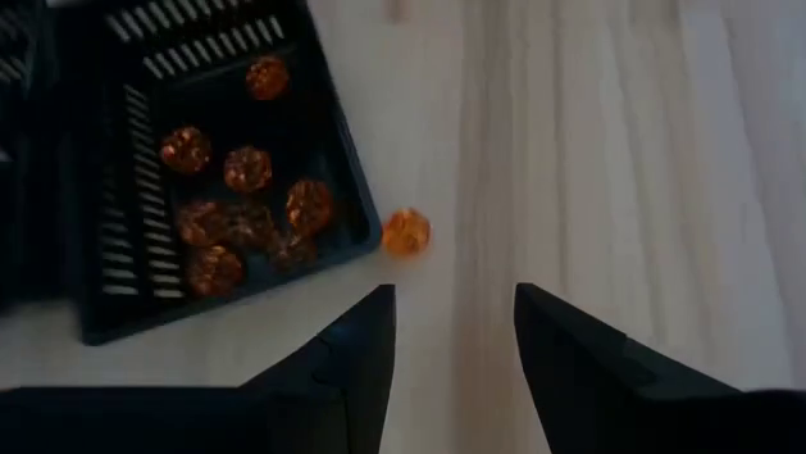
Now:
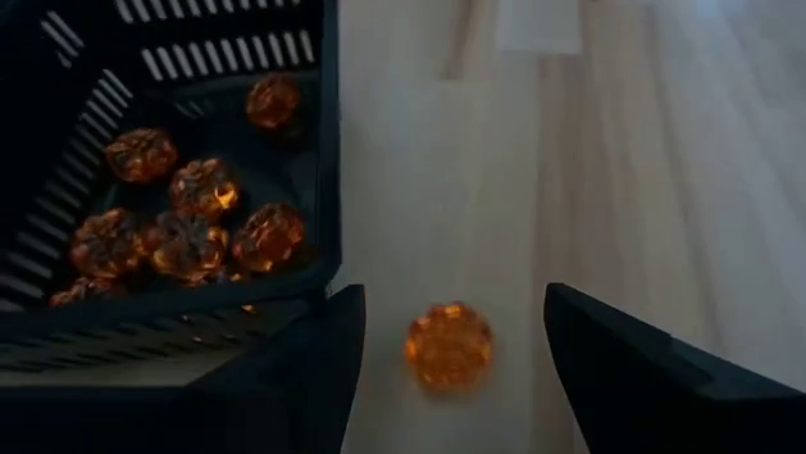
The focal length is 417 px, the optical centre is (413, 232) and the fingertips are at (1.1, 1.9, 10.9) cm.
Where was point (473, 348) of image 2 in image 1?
[419, 236]
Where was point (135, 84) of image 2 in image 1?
[144, 87]
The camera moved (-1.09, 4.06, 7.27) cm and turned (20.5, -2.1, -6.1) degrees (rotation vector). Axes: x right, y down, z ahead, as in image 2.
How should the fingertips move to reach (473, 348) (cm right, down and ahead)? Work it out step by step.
In image 1: (419, 236)
Lens distortion: small
With the camera's turn undone = (419, 236) rotated by (-20.5, 2.1, 6.1) degrees = (427, 394)
Disparity in x = 427 − 473 = -46 px
Pixels from centre = 427 − 413 = 14 px
Depth = (focal length × move right − pixels from centre × move ahead) ÷ disparity = (417 × (-1.09) − 14 × 7.27) ÷ (-46) = (-454.53 − 101.78) ÷ (-46) = -556.31 ÷ (-46) = 12.1 cm
Right of the camera = (x − centre x) × depth ÷ focal length = (473 − 413) × 12.1 ÷ 417 = 1.7 cm
Down from the camera = (y − centre y) × depth ÷ focal length = (348 − 232) × 12.1 ÷ 417 = 3.4 cm
Offset = (right, down, depth) − fingertips = (1.7, 3.4, 12.1) − (1.1, 1.9, 10.9) = (0.6, 1.5, 1.2) cm
Would the fingertips close on that exact spot? no
